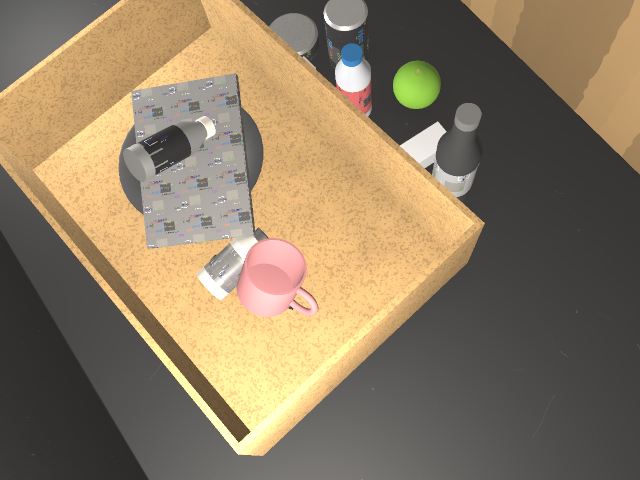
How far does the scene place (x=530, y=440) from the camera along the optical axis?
0.89 metres

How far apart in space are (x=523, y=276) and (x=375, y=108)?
13.83 inches

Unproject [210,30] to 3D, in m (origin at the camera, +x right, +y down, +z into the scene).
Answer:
(-0.188, -0.360, 1.139)

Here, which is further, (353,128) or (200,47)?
(200,47)

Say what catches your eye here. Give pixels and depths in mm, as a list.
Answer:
- can (346, 27): 978 mm

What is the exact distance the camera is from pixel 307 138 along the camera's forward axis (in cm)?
105.7

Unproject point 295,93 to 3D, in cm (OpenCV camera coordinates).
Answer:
(-3.8, -22.6, 102.4)

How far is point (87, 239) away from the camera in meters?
1.00

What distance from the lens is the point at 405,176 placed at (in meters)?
0.89

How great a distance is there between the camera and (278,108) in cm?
107.9

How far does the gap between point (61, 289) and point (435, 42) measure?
71.6 centimetres

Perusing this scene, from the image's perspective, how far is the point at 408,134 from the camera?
104.8cm

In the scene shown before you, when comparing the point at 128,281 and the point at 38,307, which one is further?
the point at 38,307

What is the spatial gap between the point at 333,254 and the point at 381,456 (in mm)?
294

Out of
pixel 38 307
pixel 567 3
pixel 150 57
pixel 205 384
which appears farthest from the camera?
pixel 38 307

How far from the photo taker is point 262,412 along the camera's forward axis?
92.7cm

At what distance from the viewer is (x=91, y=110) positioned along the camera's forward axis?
3.539 feet

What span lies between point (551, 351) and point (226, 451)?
0.47 m
